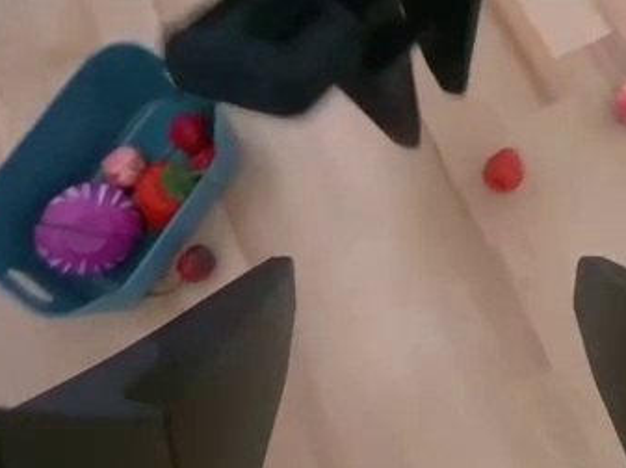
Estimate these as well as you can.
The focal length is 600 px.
If this photo were placed immediately to the left of another photo, would the red berry near 506,166 be closer to the join than to this photo's outer edge? yes
If the magenta-purple ball near 88,233 should be pushed toward the red berry near 506,166, do the fingers go on its left or right side in the camera image? left
